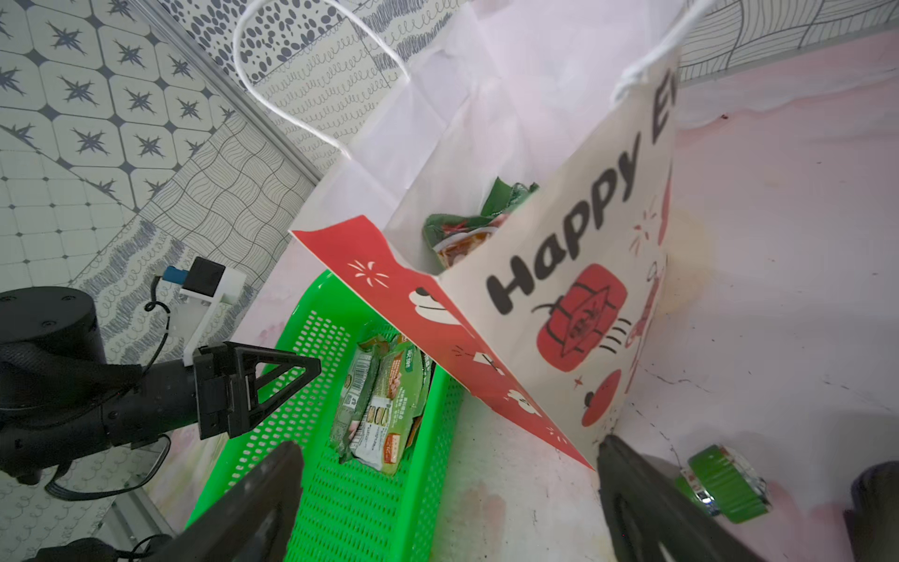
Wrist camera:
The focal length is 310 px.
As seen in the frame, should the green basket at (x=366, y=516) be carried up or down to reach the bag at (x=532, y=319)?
Up.
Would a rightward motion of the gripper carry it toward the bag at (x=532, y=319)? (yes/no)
Yes.
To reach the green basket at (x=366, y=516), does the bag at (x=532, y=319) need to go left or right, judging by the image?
Left.
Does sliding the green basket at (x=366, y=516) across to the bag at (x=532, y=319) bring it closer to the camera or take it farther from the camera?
Closer.
